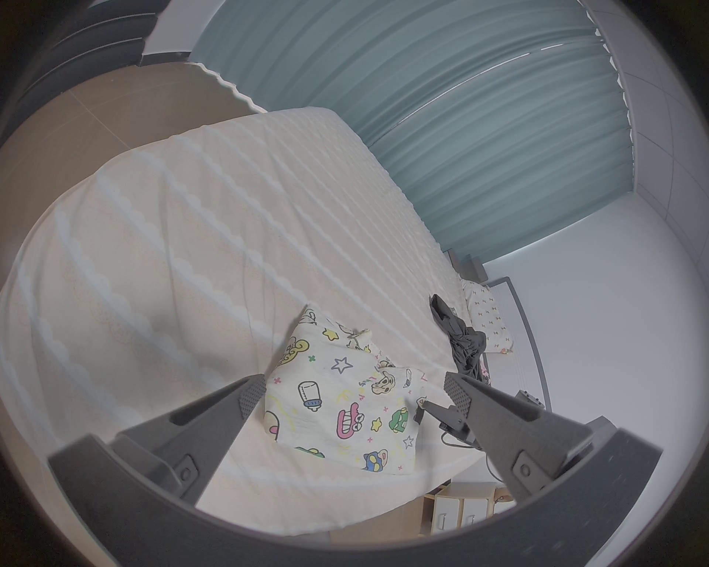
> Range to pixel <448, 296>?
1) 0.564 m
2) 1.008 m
2
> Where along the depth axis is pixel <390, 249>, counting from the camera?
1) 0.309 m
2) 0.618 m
2
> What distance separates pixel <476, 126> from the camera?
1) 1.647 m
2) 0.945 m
2
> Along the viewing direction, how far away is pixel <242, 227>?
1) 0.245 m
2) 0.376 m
1
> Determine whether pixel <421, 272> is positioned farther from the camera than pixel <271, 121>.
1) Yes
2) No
1
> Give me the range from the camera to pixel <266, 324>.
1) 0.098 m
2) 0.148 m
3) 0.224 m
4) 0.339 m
3
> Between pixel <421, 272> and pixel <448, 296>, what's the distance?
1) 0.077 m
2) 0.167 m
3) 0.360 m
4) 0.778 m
3
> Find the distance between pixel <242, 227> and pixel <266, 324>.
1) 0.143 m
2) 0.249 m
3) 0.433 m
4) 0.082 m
1
